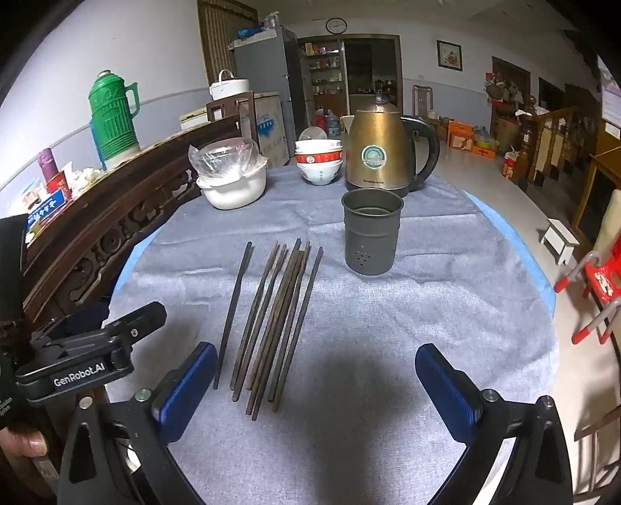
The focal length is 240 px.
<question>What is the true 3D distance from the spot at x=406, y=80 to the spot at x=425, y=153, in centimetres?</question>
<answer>185.1</answer>
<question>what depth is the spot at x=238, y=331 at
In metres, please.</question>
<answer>0.285</answer>
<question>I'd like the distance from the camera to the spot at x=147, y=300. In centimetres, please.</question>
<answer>33.9</answer>
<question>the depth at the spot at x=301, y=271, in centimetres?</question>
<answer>33.9</answer>
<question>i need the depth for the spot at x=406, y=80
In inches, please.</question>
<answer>116.7</answer>
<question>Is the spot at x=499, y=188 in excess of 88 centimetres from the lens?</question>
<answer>Yep</answer>
